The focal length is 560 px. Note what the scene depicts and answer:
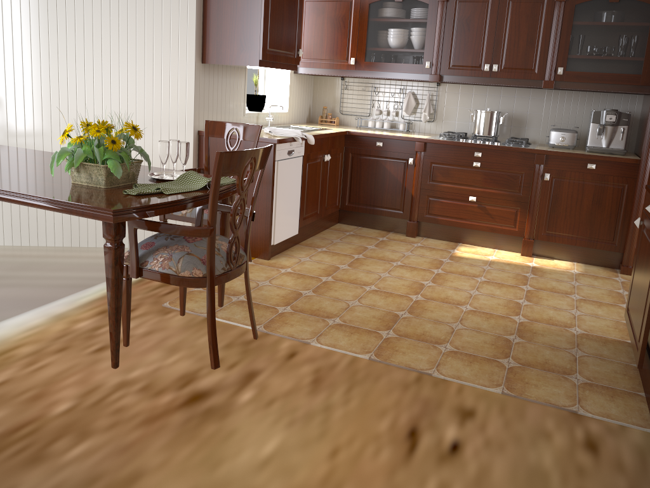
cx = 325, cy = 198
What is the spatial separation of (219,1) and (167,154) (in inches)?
69.5

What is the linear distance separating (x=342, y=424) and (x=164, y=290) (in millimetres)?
1515

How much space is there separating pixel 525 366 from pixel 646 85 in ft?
8.14

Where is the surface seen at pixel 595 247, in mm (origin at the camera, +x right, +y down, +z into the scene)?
(1970, 352, 4083)

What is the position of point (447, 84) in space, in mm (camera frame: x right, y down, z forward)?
(1070, -1000, 4887)

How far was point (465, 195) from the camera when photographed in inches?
173

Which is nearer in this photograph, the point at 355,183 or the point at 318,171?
the point at 318,171

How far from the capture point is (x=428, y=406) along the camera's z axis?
2137 millimetres

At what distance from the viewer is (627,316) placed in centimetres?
271

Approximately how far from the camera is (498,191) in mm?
4299

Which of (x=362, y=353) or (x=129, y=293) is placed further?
(x=362, y=353)

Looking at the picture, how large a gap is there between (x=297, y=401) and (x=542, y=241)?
279cm

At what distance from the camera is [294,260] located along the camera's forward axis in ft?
12.4

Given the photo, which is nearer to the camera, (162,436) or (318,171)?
(162,436)

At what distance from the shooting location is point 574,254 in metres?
4.17

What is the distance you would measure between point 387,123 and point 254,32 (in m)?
1.83

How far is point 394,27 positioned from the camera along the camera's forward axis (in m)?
4.54

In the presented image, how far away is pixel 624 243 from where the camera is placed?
4.00 meters

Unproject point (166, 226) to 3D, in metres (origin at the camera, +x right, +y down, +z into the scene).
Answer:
(-0.51, 0.09, 1.82)

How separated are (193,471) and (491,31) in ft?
12.1

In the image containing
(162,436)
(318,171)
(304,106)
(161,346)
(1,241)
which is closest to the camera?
(162,436)

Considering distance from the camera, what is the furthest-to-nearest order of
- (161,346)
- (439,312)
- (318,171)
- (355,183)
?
(355,183) > (318,171) > (439,312) > (161,346)

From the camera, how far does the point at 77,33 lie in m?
3.52
